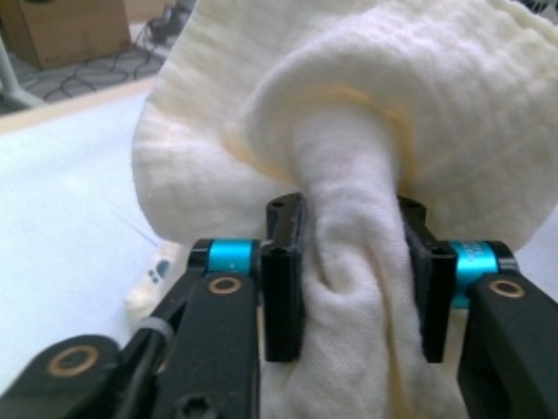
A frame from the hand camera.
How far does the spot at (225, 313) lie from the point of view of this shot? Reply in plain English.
Its depth is about 0.063 m.
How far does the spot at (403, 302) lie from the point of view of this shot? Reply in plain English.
Its depth is about 0.081 m.
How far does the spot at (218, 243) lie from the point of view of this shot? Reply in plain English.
Its depth is about 0.090 m.
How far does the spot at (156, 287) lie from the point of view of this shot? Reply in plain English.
Its depth is about 0.197 m.
